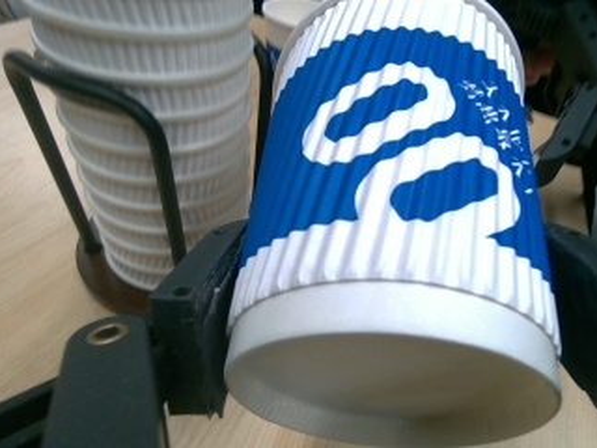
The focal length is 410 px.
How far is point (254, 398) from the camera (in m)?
0.075
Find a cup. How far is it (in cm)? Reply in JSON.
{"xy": [394, 342], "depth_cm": 5.5}
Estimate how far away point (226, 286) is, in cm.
7.8
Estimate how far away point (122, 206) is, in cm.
17.2
